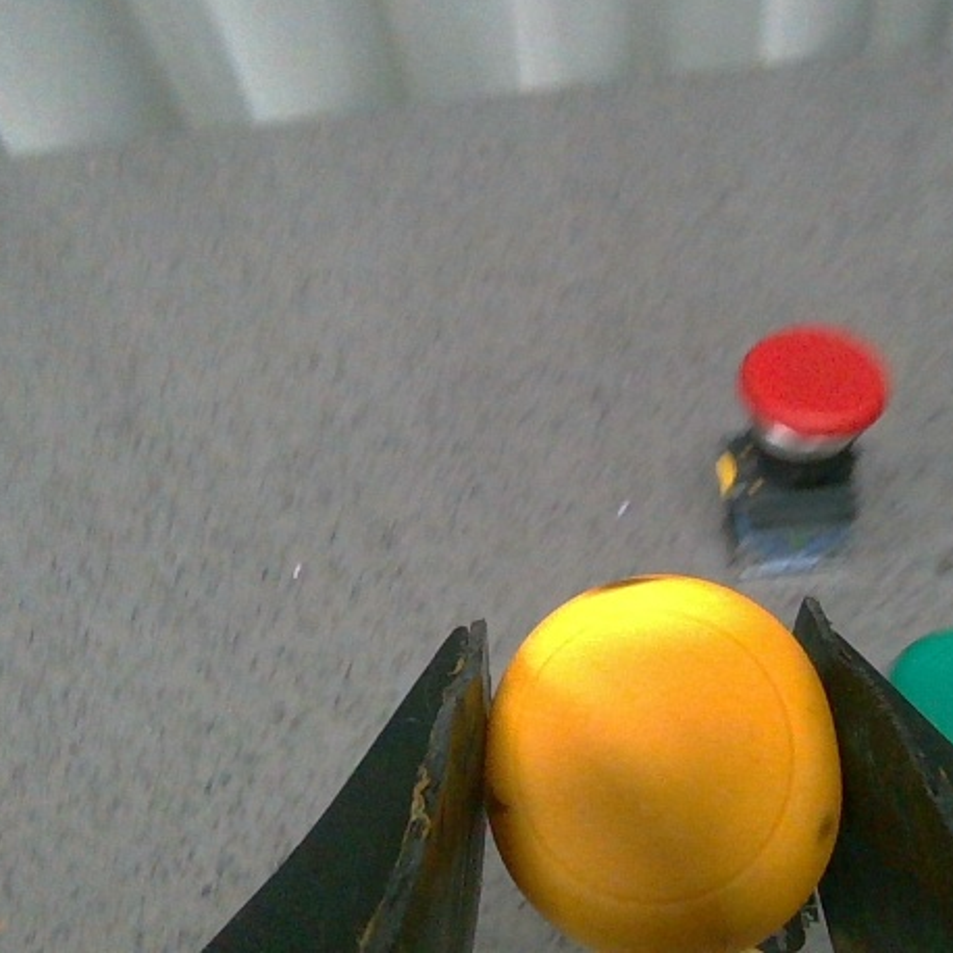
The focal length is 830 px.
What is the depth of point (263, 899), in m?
0.060
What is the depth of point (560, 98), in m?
0.488
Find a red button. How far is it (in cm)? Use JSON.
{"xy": [812, 379], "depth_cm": 21.5}
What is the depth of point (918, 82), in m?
0.462
